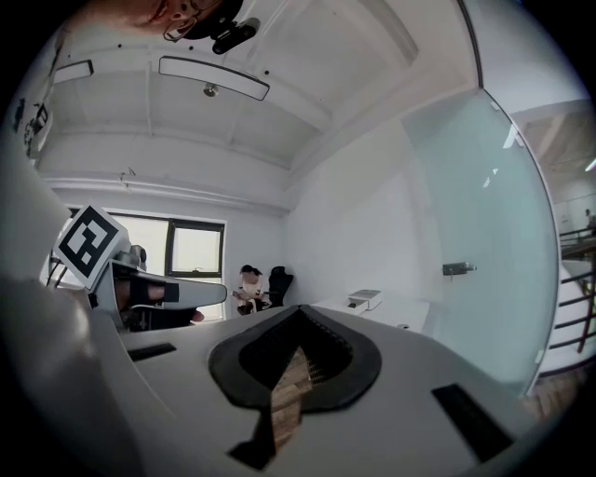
Q: The spot at (x=394, y=126) closer than the spot at (x=281, y=202)?
A: Yes.
Q: The spot at (x=186, y=224) closer than the spot at (x=400, y=170)?
A: No.
Q: The spot at (x=179, y=167) closer than the spot at (x=430, y=242)?
A: No.
